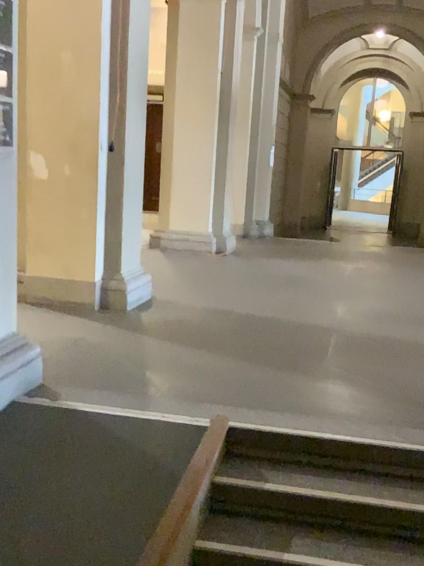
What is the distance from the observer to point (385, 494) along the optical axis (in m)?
3.20

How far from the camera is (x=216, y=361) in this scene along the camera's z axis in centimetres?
452

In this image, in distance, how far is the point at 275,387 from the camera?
4.14 meters

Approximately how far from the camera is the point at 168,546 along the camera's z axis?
8.48 feet

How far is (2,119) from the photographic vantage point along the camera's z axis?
354 centimetres

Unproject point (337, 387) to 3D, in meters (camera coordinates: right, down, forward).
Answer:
(0.68, 0.57, 4.21)

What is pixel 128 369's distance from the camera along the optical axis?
14.1 ft

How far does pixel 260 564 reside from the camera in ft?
9.62

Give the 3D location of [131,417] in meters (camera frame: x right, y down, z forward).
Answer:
(-0.37, 0.61, 3.56)

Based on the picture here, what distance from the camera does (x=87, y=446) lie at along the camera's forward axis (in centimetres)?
324

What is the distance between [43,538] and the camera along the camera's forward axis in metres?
2.54
